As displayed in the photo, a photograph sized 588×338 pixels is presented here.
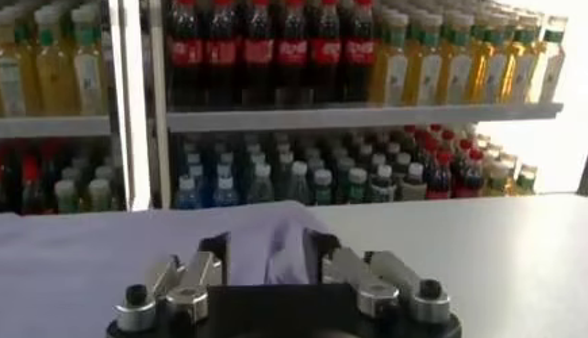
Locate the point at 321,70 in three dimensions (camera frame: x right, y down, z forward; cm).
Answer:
(5.4, -20.1, 91.8)

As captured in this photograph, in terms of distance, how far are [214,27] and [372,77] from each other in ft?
1.150

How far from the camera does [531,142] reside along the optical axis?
49.06 inches

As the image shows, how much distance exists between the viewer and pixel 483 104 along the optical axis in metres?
1.005

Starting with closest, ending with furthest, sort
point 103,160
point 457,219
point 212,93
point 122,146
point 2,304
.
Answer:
1. point 2,304
2. point 457,219
3. point 122,146
4. point 212,93
5. point 103,160

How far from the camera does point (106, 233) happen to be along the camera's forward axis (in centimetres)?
35.4

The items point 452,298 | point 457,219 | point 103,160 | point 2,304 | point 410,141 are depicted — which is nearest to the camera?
point 2,304

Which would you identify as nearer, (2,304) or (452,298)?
(2,304)

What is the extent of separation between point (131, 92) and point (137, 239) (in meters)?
0.468

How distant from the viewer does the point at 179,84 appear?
86.8 centimetres

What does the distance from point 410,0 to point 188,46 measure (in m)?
0.614

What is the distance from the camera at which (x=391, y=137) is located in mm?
1218

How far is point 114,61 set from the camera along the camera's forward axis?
70.9 cm

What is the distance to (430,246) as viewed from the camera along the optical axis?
0.371 meters

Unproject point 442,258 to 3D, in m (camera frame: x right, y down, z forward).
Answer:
(0.113, 0.068, 0.357)

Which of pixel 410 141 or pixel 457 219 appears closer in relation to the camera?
pixel 457 219

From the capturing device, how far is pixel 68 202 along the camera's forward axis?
2.947ft

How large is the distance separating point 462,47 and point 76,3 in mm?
829

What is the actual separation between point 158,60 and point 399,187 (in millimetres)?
593

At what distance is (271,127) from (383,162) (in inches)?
12.01

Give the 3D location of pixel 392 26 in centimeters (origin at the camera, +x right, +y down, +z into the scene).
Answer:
(19.8, -28.9, 91.3)

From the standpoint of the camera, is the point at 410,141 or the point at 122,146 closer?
the point at 122,146

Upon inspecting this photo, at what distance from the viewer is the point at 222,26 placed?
0.849 meters
